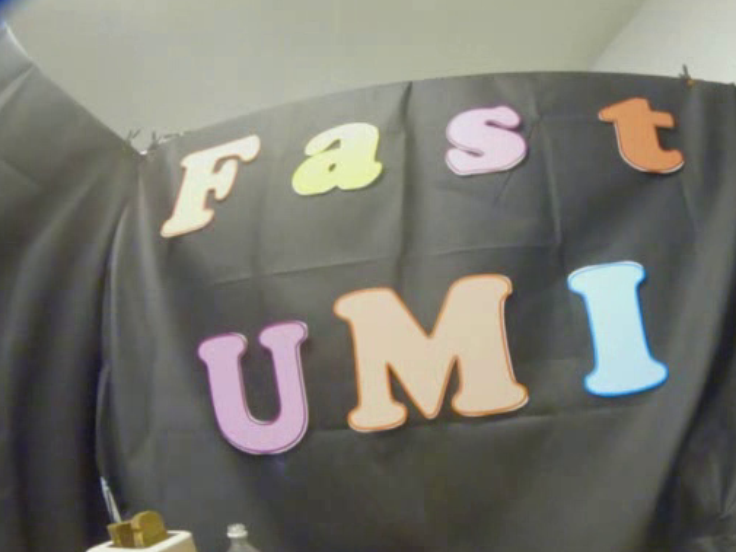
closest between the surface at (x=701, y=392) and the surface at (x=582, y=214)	The surface at (x=701, y=392).
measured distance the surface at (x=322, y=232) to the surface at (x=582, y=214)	61 centimeters.
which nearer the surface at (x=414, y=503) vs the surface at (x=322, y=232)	The surface at (x=414, y=503).
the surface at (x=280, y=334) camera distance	109 centimeters.
